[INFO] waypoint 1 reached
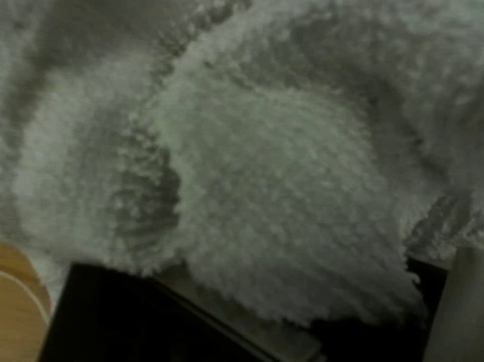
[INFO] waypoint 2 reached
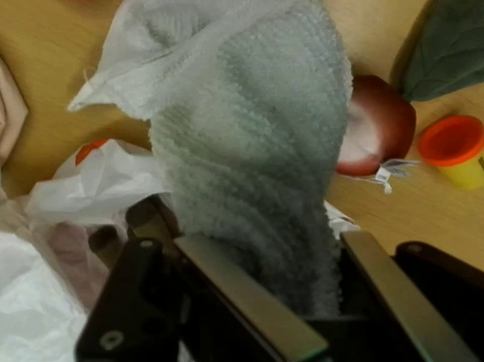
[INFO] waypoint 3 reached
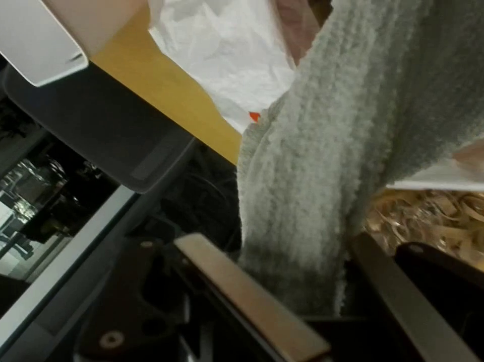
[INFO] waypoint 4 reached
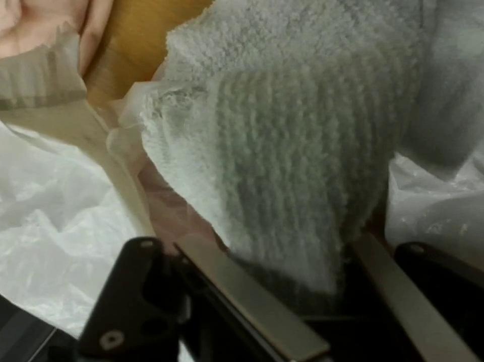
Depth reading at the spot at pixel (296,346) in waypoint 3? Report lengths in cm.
7.4 centimetres.

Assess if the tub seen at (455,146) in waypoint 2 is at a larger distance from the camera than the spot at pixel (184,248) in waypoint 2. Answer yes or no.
Yes.

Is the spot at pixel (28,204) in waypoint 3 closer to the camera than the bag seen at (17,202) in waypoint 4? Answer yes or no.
No.

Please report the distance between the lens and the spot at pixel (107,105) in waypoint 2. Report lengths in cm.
33.2 centimetres.

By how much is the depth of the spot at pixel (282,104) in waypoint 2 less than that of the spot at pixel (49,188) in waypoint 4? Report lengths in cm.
9.5 centimetres.

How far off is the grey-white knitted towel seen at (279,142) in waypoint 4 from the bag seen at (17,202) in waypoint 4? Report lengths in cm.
19.3 centimetres.

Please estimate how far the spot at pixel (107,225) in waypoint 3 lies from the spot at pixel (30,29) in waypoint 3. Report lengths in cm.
247.9 centimetres.

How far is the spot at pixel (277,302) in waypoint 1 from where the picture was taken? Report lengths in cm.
8.4 centimetres.

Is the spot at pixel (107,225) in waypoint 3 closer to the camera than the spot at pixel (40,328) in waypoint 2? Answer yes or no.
No.

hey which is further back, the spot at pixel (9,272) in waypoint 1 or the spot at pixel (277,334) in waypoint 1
The spot at pixel (9,272) in waypoint 1.

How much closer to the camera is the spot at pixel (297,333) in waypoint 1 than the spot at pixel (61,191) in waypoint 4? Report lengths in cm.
13.9 centimetres.

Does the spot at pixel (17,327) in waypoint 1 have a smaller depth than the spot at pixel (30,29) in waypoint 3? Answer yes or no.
Yes.

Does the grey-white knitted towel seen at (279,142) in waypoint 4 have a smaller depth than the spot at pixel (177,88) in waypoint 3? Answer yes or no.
Yes.

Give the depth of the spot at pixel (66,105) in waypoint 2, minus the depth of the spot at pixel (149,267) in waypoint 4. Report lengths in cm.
22.2 centimetres.

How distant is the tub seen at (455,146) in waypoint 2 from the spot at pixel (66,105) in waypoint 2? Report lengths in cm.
33.9 centimetres.

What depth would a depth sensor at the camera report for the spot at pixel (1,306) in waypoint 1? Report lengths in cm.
12.3 centimetres.

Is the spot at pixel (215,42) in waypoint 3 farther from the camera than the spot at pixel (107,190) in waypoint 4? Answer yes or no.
Yes.

